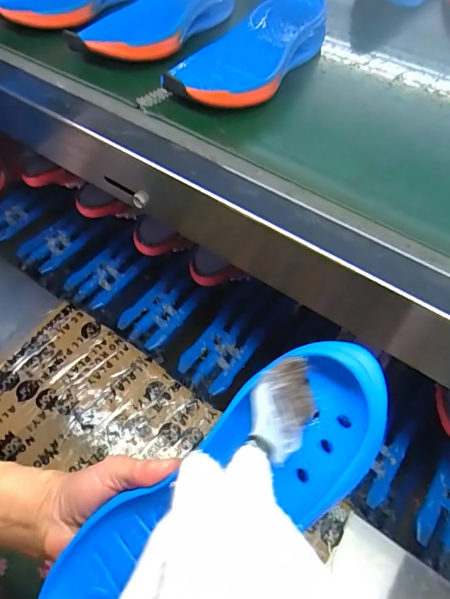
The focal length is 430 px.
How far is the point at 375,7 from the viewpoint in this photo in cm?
56.2

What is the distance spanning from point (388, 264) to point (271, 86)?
230 mm

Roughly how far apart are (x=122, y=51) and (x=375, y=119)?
27.5cm

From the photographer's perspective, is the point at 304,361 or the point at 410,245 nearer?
the point at 304,361

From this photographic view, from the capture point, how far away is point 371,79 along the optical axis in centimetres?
47.8

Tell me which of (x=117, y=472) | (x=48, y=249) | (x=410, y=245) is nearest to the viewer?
(x=117, y=472)

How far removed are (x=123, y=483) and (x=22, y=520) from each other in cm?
8.6

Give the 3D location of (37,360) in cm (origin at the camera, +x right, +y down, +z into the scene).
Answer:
(-30.0, 9.7, 68.1)

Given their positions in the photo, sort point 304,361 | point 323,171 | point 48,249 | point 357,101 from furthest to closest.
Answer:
point 48,249, point 357,101, point 323,171, point 304,361

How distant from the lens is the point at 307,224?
1.155 feet

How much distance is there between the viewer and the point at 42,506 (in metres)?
0.29

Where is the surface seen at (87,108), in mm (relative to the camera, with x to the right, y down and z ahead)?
(-143, -199, 444)

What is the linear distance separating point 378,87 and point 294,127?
0.393ft

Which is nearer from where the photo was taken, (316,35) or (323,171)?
(323,171)

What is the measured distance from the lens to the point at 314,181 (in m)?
0.39

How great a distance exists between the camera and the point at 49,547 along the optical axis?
0.939ft

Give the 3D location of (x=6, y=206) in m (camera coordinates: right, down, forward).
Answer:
(-0.455, -0.193, 0.884)

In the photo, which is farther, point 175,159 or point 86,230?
point 86,230

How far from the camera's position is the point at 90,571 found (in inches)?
10.43

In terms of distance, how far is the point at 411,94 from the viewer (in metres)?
0.47

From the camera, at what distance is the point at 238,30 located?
47.1 cm

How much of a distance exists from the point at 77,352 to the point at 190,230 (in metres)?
0.27

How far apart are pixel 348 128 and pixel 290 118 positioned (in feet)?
0.19
